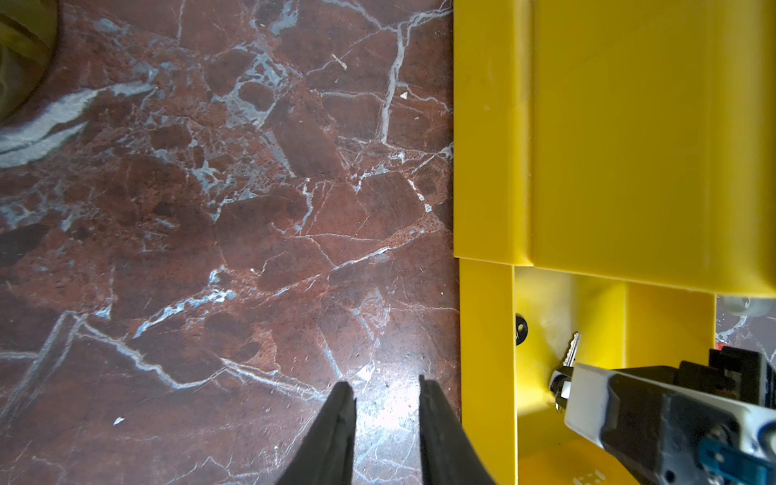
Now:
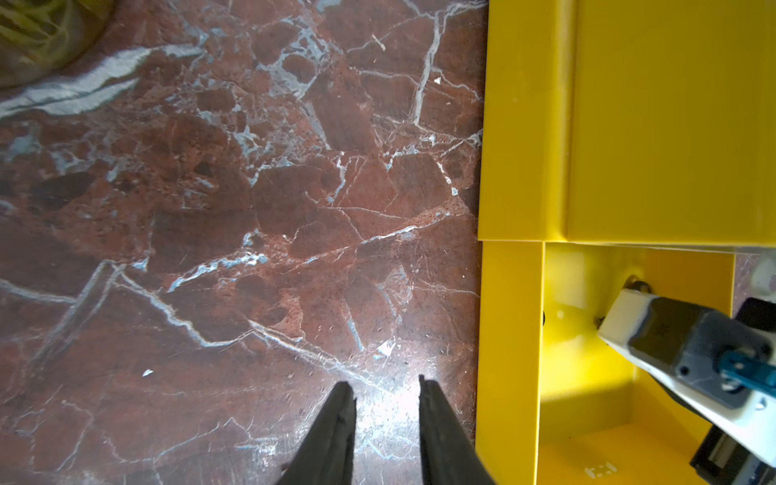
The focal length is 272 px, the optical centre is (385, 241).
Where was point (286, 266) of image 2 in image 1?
[256, 300]
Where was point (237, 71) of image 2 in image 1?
[191, 105]
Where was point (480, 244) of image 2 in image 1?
[457, 260]
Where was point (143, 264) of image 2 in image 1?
[106, 312]
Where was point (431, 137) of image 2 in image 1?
[400, 155]
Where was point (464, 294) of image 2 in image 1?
[444, 310]
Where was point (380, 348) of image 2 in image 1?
[359, 374]
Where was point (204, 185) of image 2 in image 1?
[164, 225]
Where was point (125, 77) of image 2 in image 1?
[72, 122]
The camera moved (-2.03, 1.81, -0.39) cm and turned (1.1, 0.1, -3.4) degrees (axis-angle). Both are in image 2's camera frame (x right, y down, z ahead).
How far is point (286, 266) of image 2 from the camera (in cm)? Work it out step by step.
Same point in image 1: (256, 300)
Lens distortion: small
Without the rotation = (256, 300) rotated by (-1.1, -0.1, 3.4) degrees = (251, 298)
Disparity in x = 251 - 286 = -35 px
Pixels from centre = 251 - 385 = -134 px
Depth = (focal length · move right - pixels from centre · move ahead) / disparity = (272 · (-2.03) - (-134) · (-0.39)) / (-35) = (-552.16 - 52.26) / (-35) = -604.42 / (-35) = 17.3 cm
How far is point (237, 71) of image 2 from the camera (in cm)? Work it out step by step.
Same point in image 1: (191, 105)
Lens distortion: small, but non-square pixels can throw off triangulation
Depth by eye ≈ 16.7 cm
